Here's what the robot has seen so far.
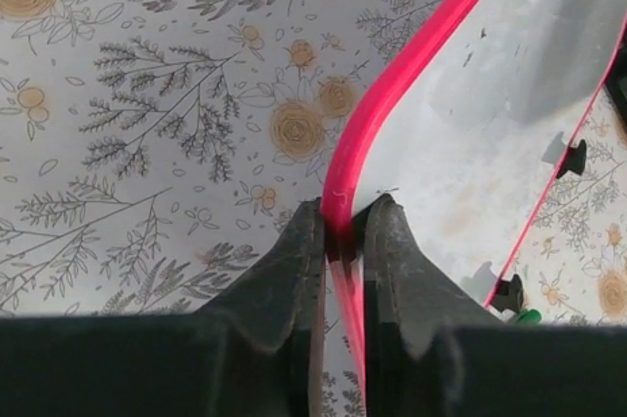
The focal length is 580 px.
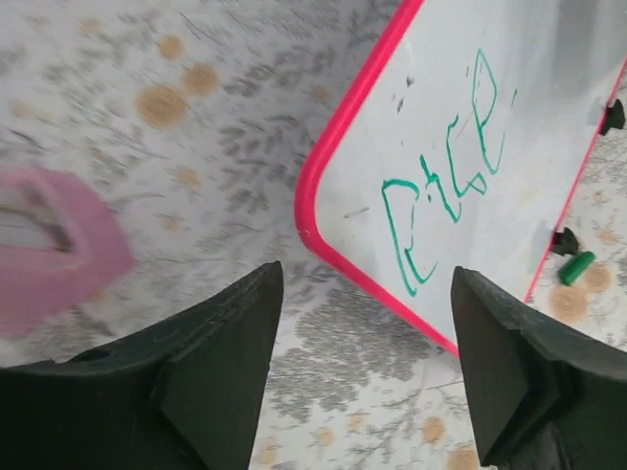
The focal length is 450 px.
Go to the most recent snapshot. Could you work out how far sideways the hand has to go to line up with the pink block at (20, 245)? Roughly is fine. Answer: Left: 21 centimeters
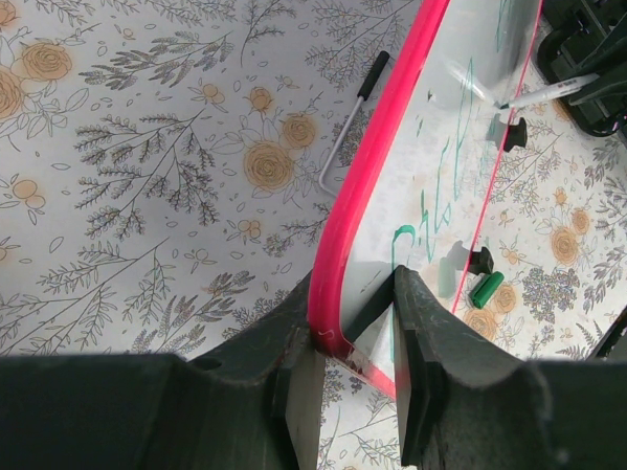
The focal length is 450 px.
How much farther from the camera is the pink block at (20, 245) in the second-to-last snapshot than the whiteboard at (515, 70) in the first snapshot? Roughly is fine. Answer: 6 centimeters
